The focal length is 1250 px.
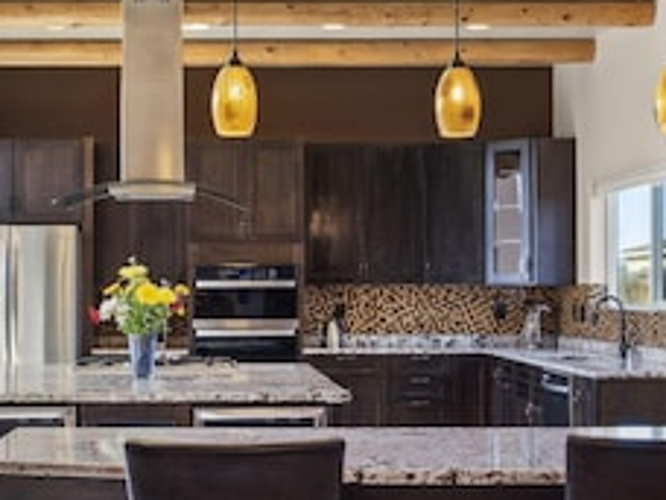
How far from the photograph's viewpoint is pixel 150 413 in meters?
4.81

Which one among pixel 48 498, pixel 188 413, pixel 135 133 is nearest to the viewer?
pixel 48 498

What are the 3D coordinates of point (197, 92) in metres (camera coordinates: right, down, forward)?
(-1.02, -1.17, 9.35)

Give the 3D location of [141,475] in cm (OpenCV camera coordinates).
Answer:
(-38, 45, 243)

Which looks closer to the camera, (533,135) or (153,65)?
(153,65)

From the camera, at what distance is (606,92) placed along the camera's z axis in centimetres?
836

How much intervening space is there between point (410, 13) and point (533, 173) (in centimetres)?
175

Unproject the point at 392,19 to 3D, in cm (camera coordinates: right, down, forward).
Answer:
(34, -136, 758)

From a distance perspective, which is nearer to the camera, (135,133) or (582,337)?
(135,133)

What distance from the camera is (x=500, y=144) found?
29.4ft

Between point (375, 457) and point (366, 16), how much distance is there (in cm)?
496

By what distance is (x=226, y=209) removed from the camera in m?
8.76

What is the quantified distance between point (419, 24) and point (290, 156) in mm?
1659

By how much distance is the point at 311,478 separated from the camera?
8.10 ft

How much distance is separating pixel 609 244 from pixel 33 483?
6.05 metres

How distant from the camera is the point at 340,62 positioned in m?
8.64

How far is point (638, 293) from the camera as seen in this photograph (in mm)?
7963

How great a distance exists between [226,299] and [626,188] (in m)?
2.74

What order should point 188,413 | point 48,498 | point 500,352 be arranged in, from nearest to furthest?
point 48,498 → point 188,413 → point 500,352

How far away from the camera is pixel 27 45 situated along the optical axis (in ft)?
27.3

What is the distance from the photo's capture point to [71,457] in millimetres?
2910

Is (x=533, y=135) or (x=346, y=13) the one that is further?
(x=533, y=135)

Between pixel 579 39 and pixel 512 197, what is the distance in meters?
1.14
